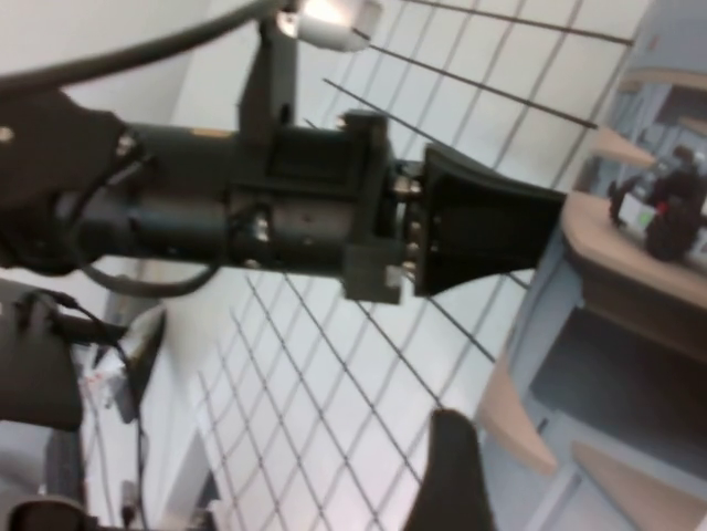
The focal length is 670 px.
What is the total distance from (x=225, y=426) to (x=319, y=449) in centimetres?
16.9

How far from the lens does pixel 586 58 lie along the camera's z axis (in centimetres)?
33.0

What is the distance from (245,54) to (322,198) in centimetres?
65.0

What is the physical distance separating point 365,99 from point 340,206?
29.8cm

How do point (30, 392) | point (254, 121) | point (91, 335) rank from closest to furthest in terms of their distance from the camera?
point (254, 121) → point (30, 392) → point (91, 335)

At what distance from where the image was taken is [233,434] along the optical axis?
57.7cm

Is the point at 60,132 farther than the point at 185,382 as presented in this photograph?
No

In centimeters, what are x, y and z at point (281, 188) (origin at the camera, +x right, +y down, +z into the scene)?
(-2.5, -3.3, 24.3)

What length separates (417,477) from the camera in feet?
1.192

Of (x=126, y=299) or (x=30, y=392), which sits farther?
(x=126, y=299)

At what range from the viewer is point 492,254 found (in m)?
0.259

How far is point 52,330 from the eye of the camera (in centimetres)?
87.1

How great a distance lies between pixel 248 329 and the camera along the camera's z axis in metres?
0.606

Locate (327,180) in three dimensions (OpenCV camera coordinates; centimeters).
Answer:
(-0.9, -3.6, 24.3)

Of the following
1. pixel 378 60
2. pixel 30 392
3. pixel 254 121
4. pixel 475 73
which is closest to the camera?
pixel 254 121

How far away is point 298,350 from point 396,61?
226mm

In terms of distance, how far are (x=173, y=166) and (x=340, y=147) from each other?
62mm

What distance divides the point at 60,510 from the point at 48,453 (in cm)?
76.6

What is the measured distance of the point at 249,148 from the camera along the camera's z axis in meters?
0.246

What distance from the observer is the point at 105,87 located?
3.508ft

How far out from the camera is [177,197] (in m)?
0.246

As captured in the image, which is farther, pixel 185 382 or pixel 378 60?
pixel 185 382

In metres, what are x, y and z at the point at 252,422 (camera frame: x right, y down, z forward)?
(-0.081, 0.117, 0.551)
